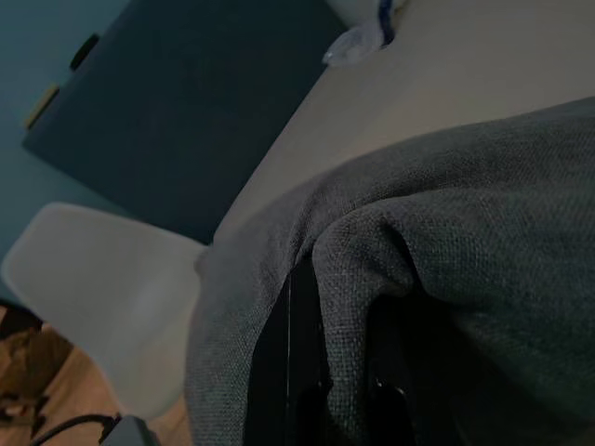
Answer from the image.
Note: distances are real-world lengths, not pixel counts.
How far is point (498, 244) to point (496, 329)?
-> 1.8 centimeters
From where this photo was taken, how far away is point (498, 244)?
[A] 7.2 centimeters
[B] 4.7 centimeters
[C] 11.0 centimeters
-> [A] 7.2 centimeters
Please tell me the depth of point (363, 401) as seen from the camera.
[A] 3.4 centimeters
[B] 6.4 centimeters
-> [B] 6.4 centimeters
Please determine how far apart point (363, 401) and point (470, 156) are.
[A] 15.5 centimeters
[B] 1.6 centimeters
[C] 7.2 centimeters
[D] 3.4 centimeters
-> [C] 7.2 centimeters
